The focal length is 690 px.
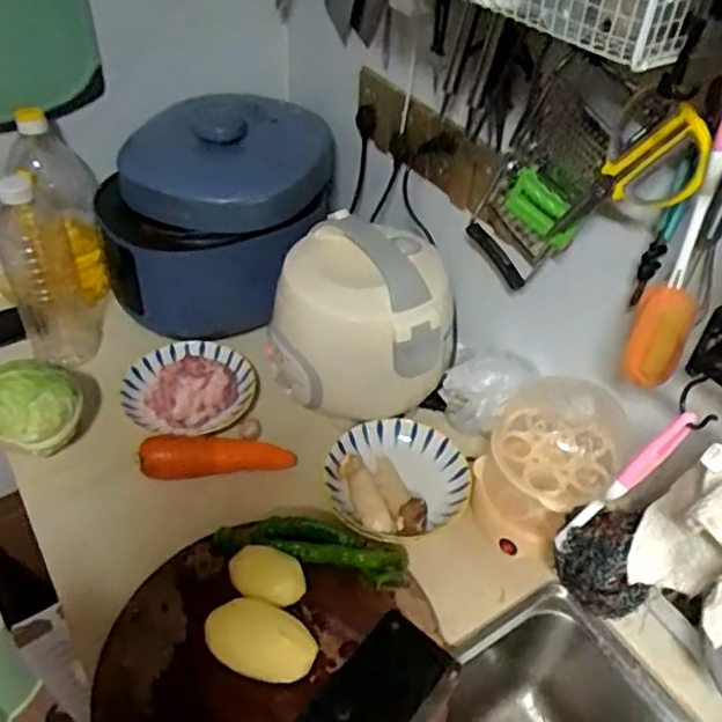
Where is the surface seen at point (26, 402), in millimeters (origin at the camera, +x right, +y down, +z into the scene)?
(-383, 47, 785)

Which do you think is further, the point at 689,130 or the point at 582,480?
the point at 582,480

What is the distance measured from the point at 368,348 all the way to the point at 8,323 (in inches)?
22.42

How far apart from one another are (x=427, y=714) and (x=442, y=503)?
0.247 metres

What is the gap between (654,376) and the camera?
2.033ft

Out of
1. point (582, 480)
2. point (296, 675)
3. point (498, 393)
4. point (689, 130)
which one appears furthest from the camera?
point (498, 393)

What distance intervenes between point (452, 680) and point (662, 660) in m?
0.229

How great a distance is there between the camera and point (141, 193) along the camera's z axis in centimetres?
88.7

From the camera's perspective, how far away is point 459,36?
28.77 inches

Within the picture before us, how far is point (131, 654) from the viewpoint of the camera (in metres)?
0.643

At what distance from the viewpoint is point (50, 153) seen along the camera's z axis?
99.1cm

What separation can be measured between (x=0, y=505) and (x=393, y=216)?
890 millimetres

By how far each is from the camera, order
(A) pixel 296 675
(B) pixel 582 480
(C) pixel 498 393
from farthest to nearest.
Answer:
(C) pixel 498 393 > (B) pixel 582 480 > (A) pixel 296 675

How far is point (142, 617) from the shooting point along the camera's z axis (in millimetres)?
668

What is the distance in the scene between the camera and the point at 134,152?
3.162 ft

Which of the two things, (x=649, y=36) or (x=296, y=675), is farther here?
(x=296, y=675)

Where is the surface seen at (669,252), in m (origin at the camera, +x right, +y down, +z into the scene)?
(0.286, -0.100, 0.636)

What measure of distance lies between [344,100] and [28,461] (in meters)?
0.663

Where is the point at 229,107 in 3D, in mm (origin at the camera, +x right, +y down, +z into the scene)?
(-181, -350, 948)

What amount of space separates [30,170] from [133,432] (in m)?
0.385

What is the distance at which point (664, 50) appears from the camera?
457 mm

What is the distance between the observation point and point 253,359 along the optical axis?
1.040m

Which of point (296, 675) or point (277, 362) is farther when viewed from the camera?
point (277, 362)
